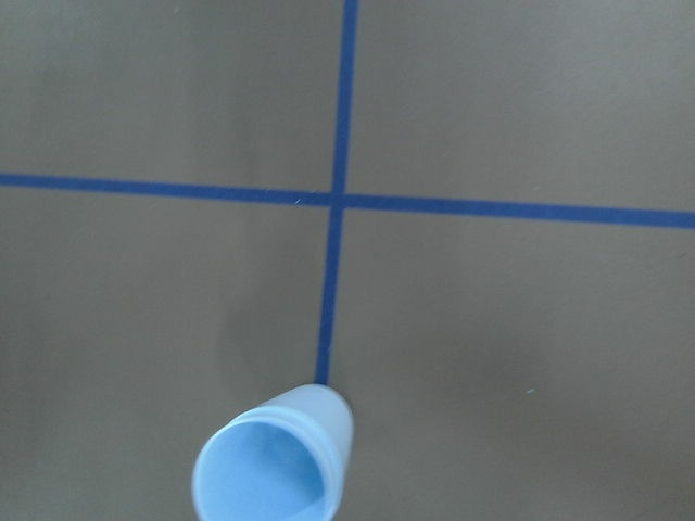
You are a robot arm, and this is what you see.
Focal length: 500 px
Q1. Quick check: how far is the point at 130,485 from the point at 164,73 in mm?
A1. Roughly 317 millimeters.

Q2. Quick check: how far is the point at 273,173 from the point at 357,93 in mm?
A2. Roughly 80 millimeters.

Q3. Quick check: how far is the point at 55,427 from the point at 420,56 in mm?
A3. Roughly 397 millimeters.

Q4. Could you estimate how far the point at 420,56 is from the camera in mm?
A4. Roughly 330 millimeters.

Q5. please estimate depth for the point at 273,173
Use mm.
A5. Roughly 355 millimeters.

